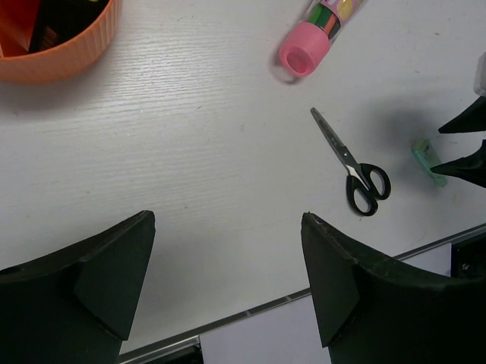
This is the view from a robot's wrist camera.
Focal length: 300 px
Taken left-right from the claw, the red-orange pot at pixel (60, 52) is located 9.7 cm to the left.
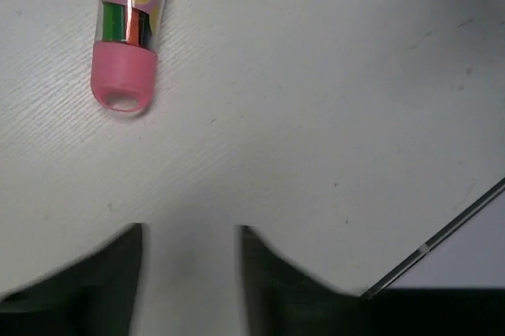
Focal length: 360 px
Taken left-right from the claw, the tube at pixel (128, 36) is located 4.3 cm to the left.
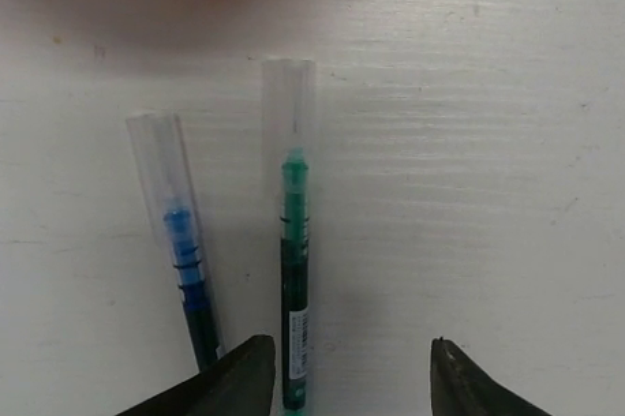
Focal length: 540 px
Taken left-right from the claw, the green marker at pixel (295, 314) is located 2.1 cm to the left.
